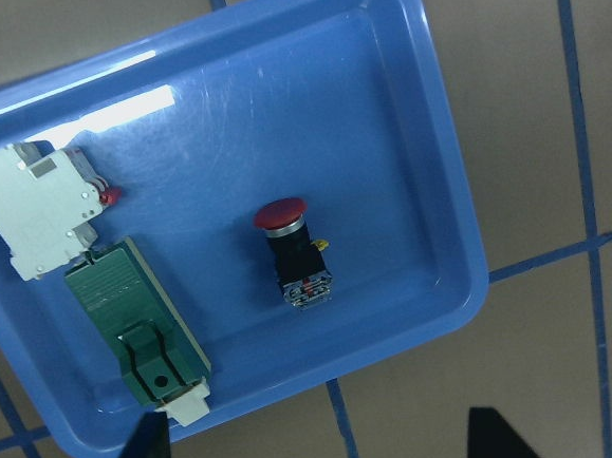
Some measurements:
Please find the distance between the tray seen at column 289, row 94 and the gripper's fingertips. ~9.4 in
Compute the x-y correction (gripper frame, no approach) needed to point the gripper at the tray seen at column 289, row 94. 0.2 in to the left, 5.5 in up
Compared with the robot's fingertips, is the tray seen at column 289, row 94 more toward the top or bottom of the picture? top
